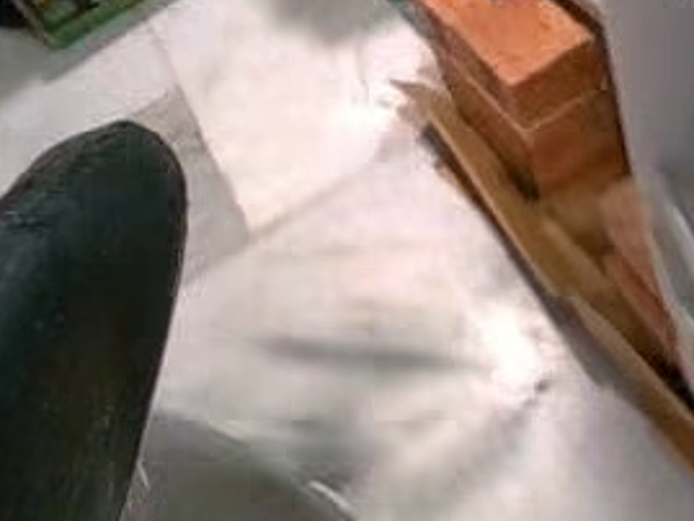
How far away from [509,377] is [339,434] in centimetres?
15.8

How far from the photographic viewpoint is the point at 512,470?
87.7cm

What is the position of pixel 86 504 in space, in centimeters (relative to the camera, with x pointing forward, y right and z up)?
(8.2, -1.9, -1.8)

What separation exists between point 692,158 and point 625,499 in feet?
1.393

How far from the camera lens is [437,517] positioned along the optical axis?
2.894 feet

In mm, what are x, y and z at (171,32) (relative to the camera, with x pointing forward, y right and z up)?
(1337, -223, 293)

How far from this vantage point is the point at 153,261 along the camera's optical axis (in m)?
0.095

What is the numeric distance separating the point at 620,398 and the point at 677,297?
357mm

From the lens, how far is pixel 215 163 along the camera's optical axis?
3.876ft

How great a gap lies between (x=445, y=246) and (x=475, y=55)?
0.657ft

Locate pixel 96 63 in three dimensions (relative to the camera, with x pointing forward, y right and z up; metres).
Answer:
(1.358, -0.319, 0.256)

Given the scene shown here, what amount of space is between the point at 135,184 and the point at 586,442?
815mm

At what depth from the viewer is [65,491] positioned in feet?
0.254

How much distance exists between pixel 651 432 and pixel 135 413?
2.652 feet

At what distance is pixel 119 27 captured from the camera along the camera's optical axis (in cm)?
138.2

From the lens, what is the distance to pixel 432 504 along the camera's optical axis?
2.913 ft

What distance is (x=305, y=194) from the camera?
1106 mm

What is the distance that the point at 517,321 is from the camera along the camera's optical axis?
939mm
